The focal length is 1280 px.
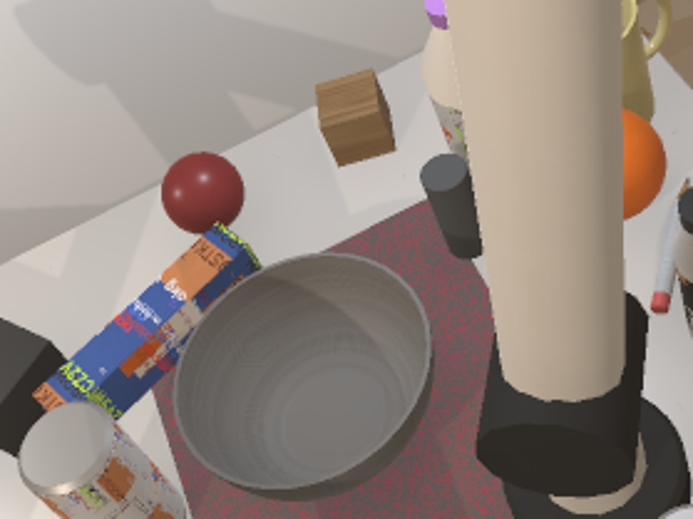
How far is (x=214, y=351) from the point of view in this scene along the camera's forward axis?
0.904 meters

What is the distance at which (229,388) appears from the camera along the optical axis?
90.9cm

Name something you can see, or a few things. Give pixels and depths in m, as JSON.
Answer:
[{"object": "cylinder", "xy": [453, 204], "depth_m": 0.899}]

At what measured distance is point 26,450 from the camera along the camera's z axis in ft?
2.673

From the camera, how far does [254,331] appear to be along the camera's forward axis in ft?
3.022

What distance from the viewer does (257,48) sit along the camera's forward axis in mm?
1185

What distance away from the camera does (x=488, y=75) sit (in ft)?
1.555

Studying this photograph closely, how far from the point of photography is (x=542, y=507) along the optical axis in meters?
0.780

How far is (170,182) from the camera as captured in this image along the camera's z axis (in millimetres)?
1005
